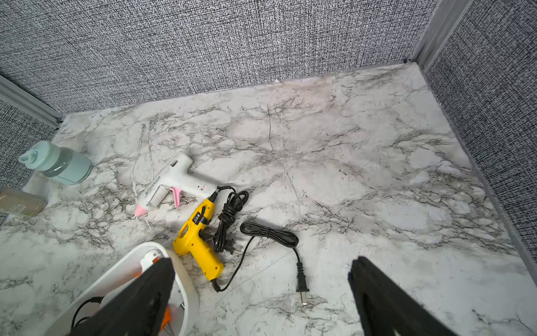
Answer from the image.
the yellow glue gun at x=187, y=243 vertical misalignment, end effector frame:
Down 202mm
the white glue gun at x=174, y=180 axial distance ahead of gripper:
299mm
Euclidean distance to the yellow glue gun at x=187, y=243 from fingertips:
317mm
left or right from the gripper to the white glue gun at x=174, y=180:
Left
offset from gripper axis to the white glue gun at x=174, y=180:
Left 200mm, down 133mm
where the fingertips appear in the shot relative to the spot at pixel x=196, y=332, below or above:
Above
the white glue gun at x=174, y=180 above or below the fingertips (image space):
Above
